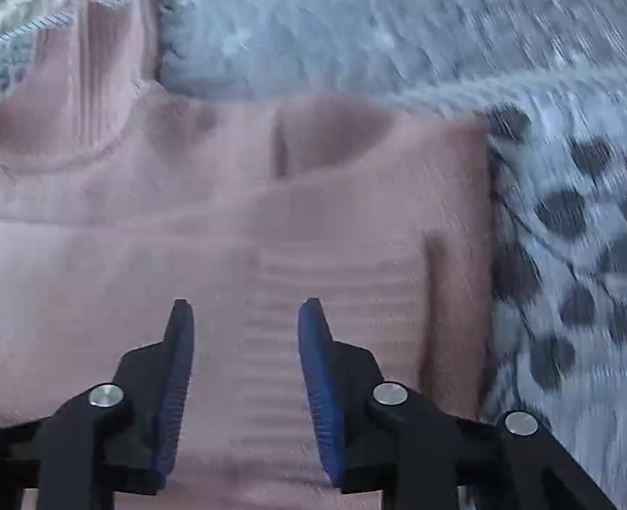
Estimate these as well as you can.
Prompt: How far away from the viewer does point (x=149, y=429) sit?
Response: 72 millimeters

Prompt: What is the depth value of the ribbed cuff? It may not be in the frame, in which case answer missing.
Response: 168 millimeters

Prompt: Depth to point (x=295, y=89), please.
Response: 229 millimeters

